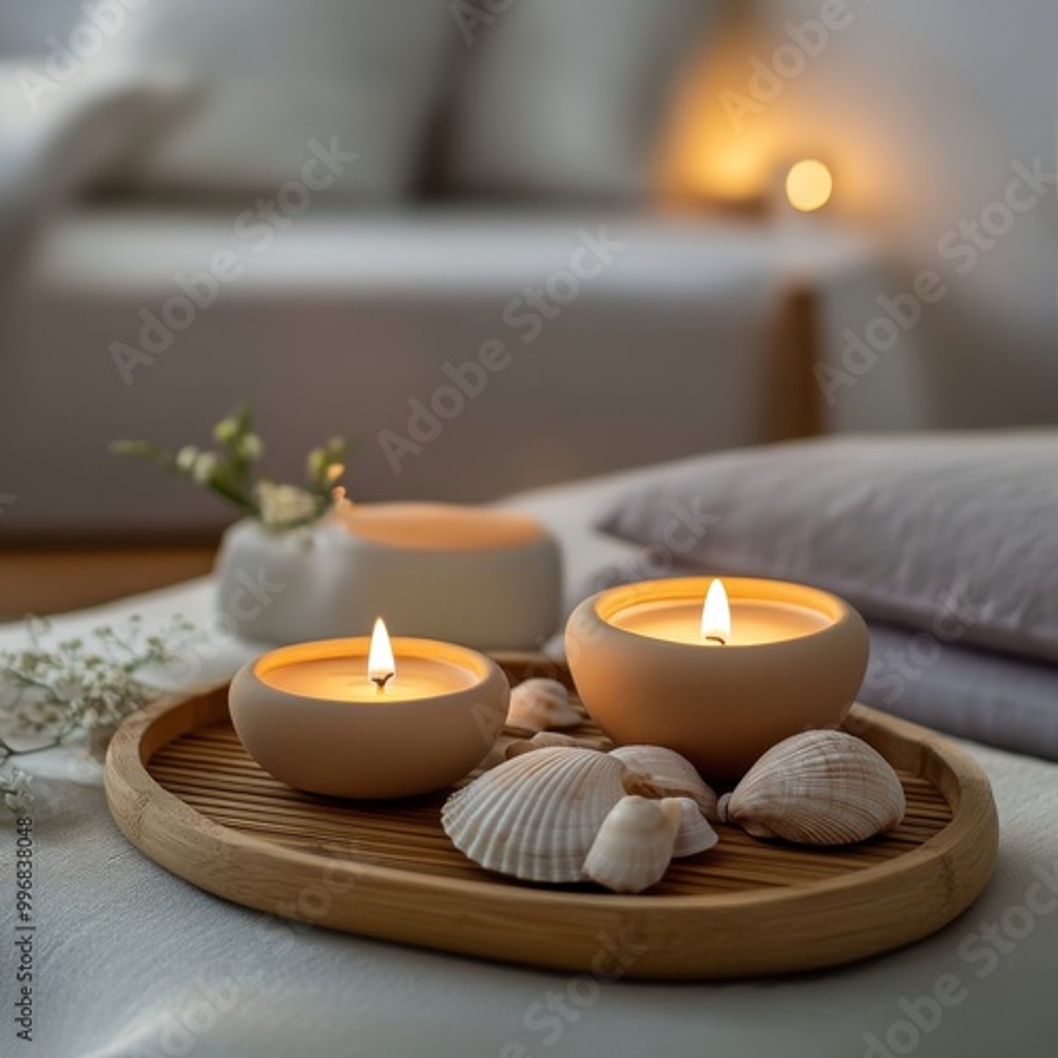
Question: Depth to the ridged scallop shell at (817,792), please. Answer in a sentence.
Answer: Its depth is about 82 cm.

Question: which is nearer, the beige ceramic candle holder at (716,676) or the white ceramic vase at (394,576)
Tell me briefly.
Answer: Looks like the beige ceramic candle holder.

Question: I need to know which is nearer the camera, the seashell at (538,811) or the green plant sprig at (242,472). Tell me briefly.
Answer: the seashell

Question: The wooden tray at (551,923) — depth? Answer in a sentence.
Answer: Its depth is about 77 cm.

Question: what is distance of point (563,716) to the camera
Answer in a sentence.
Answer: The depth is 94 cm.

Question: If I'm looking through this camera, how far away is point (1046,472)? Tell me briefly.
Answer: About 112 cm from the camera.

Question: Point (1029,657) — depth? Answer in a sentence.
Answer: The camera is 108 cm from point (1029,657).

